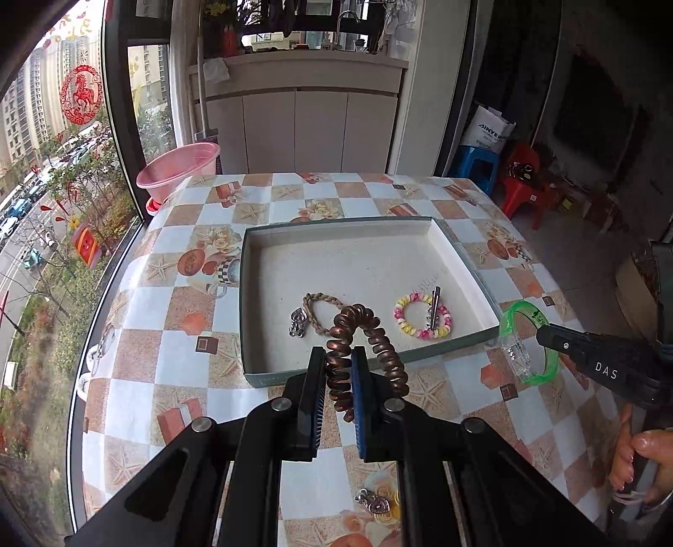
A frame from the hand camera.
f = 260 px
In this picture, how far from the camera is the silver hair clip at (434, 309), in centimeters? 29.6 cm.
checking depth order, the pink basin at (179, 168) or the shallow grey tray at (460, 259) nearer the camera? The shallow grey tray.
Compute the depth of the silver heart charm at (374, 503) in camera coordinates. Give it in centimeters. 16.6 cm.
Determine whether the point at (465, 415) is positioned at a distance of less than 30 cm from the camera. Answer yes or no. Yes.
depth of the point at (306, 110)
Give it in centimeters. 118.6 cm.
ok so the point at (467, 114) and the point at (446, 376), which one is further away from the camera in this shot The point at (467, 114).
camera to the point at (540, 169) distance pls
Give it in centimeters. 162.8 cm.
